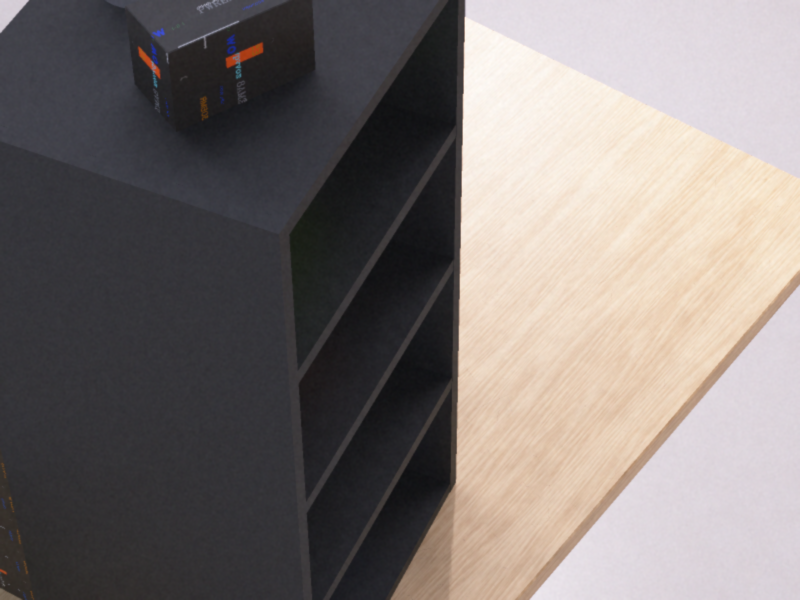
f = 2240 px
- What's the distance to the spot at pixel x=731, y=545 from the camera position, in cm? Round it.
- 315cm, roughly.
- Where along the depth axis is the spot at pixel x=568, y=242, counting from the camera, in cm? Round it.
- 260cm, roughly.
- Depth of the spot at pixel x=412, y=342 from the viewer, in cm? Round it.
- 221cm or so.
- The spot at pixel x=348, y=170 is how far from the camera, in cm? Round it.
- About 192cm.
